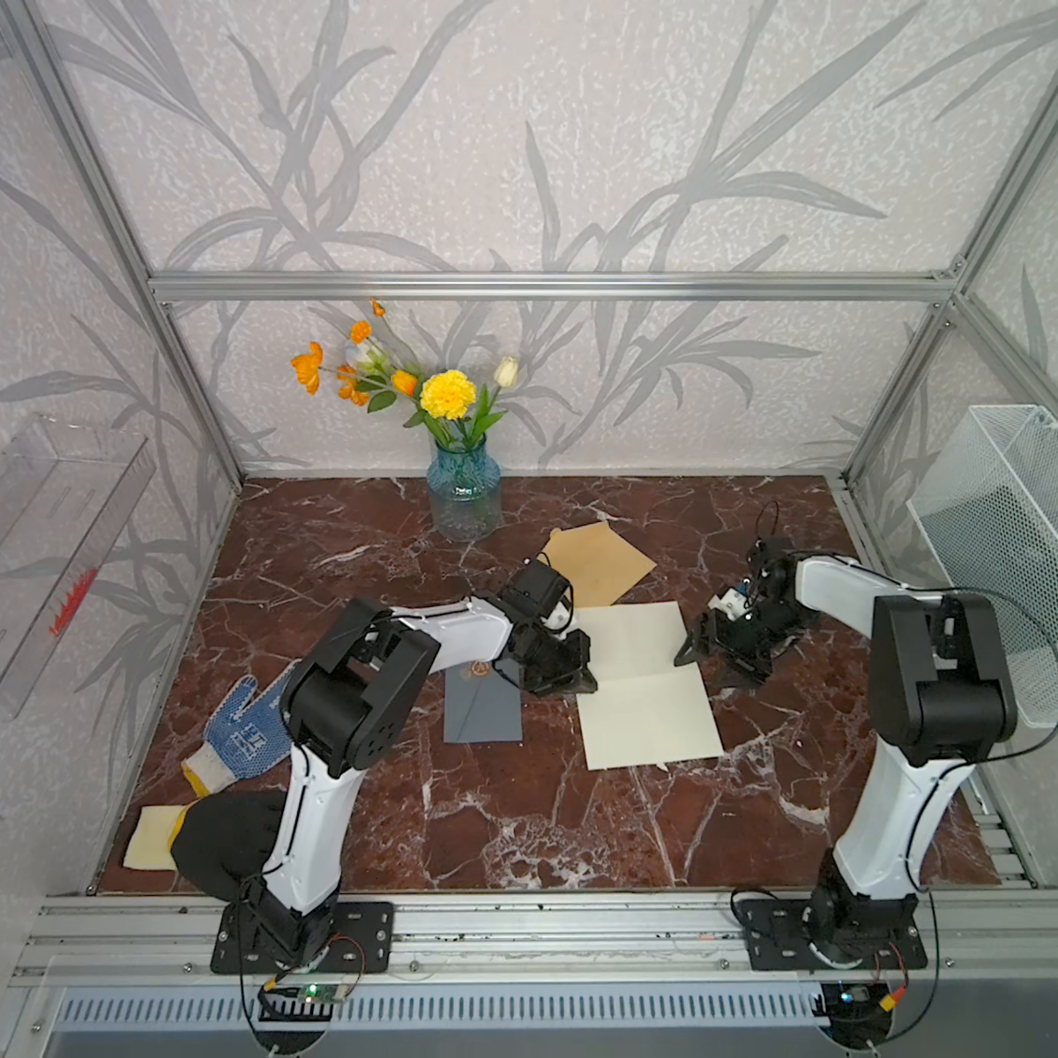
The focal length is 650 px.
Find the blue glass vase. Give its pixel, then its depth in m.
(465, 485), 1.051 m
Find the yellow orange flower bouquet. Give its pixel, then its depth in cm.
(370, 369), 103.0 cm
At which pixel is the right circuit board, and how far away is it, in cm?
(857, 1017), 70.2 cm
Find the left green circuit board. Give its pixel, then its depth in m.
(332, 994), 0.709 m
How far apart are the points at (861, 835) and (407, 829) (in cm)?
52.3
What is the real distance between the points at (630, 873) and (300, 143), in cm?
101.2
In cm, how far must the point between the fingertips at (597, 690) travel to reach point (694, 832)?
22.0
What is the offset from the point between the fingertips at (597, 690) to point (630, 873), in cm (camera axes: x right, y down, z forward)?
2.3, 18.9, -14.5
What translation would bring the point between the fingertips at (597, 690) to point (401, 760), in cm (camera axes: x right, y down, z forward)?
-27.5, 8.2, -5.5
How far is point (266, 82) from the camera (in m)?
0.782
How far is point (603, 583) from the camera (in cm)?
107.3
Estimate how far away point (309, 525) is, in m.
1.162
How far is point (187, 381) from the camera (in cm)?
106.9
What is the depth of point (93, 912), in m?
0.781
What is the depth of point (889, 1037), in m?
0.696
